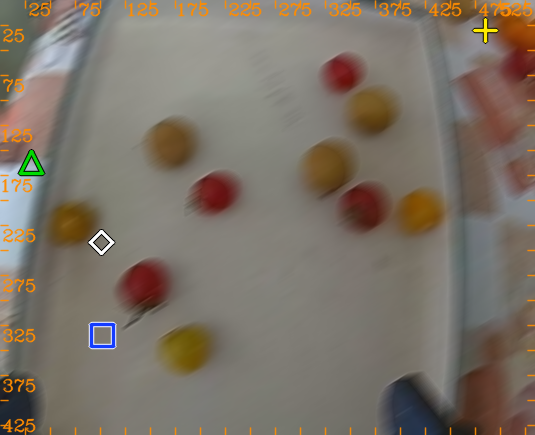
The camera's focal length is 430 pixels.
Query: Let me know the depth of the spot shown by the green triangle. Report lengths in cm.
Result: Roughly 22.6 cm
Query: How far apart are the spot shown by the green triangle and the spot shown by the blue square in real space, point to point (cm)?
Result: Roughly 11.4 cm
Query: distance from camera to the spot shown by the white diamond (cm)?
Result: Roughly 21.4 cm
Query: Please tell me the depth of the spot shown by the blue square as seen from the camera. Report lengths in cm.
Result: Roughly 19.9 cm
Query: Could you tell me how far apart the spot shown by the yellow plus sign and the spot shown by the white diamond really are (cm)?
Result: Roughly 32.6 cm
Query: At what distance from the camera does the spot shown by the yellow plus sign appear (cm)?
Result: Roughly 29.1 cm
